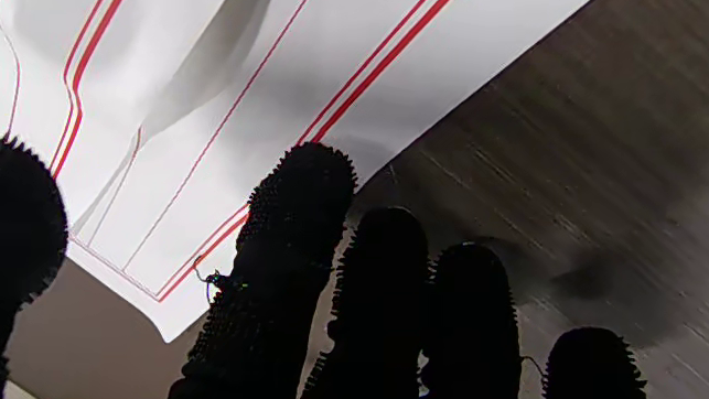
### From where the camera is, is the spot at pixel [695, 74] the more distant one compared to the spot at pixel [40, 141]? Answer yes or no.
no

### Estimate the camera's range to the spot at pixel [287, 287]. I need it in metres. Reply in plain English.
0.094 m from the camera.

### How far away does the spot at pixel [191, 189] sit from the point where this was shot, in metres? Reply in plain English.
The camera is 0.165 m from the spot at pixel [191, 189].

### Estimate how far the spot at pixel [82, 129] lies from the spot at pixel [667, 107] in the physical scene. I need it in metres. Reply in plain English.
Estimated: 0.139 m.

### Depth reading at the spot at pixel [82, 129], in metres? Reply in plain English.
Approximately 0.161 m.

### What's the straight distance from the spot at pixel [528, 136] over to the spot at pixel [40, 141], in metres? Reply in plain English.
I get 0.142 m.

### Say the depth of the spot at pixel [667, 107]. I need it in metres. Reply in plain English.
It's 0.099 m away.

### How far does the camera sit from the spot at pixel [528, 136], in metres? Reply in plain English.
0.113 m from the camera.

